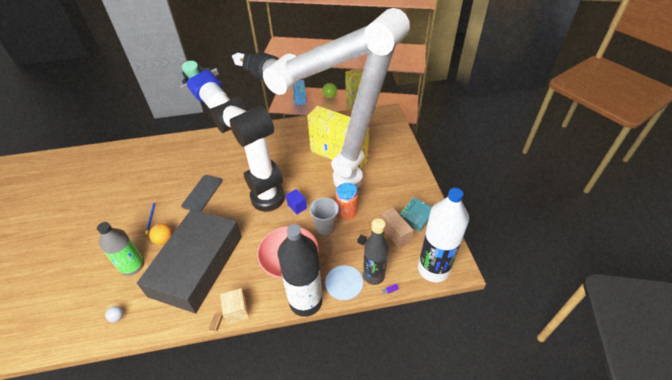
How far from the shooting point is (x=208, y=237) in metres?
1.114

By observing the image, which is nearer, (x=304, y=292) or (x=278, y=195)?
(x=304, y=292)

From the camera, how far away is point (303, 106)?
7.159ft

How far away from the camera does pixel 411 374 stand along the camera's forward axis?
1542 mm

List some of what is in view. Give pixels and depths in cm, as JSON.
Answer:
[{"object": "box", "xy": [397, 228], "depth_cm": 114.1}, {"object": "bottle", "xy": [376, 254], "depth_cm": 98.7}, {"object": "coaster", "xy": [344, 283], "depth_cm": 109.5}]

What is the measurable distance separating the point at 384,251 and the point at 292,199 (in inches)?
14.62

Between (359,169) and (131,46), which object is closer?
(359,169)

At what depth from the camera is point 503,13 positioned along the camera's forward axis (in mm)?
2294

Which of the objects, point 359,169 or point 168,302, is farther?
point 359,169

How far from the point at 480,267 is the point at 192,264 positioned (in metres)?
1.297

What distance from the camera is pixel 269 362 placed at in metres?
1.582

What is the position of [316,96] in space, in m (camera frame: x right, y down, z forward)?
(-0.107, -0.516, 2.242)

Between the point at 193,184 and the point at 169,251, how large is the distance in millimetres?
325

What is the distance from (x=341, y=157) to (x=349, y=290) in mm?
399

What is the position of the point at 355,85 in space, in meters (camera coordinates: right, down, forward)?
(0.096, -0.519, 2.019)

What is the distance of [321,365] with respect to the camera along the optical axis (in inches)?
61.87

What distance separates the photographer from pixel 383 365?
156.6 centimetres

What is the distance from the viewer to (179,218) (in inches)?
49.65
